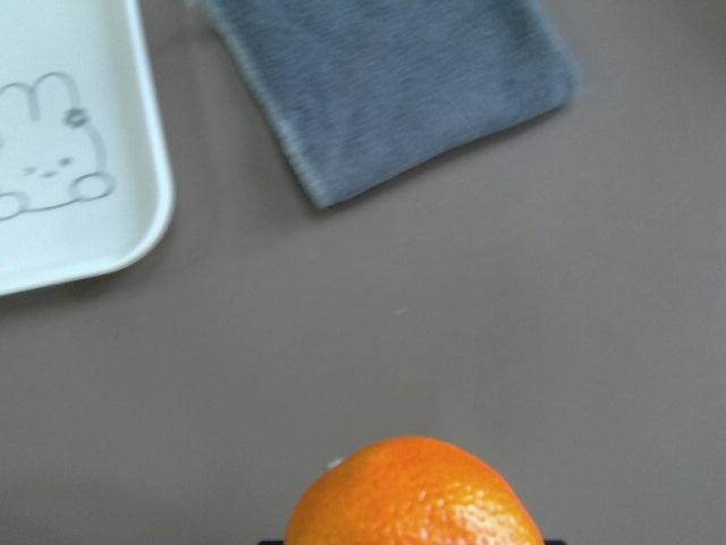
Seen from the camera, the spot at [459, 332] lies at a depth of 229 millimetres.
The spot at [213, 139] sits 248 millimetres from the camera.
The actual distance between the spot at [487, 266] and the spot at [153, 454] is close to 170 millimetres.
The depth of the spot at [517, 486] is 221 millimetres.
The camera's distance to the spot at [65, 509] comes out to 232 millimetres.
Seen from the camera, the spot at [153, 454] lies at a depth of 233 millimetres.
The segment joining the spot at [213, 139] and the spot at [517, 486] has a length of 206 millimetres.
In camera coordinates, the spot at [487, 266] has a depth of 231 millimetres.
